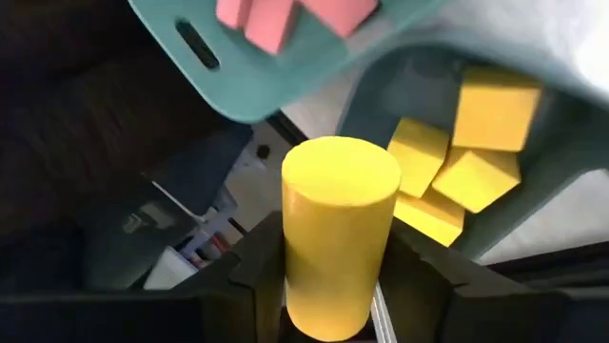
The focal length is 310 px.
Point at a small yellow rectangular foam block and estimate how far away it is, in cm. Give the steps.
Position in the image: (417, 147)
Opposite edges: (389, 147), (438, 168)
Apparent span = √((438 - 389)² + (168 - 147)²) = 53 px
Physical span ≈ 2.7 cm
Distance = focal length · physical span / apparent span = 310 · 2.7 / 53 = 15.8 cm
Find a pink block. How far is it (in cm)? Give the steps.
Position in the image: (269, 25)
Opposite edges: (249, 17), (291, 29)
Apparent span = √((291 - 249)² + (29 - 17)²) = 44 px
Physical span ≈ 2.3 cm
Distance = focal length · physical span / apparent span = 310 · 2.3 / 44 = 16.2 cm
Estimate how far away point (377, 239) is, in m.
0.079
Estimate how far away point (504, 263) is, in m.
0.229
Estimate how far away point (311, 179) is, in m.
0.078
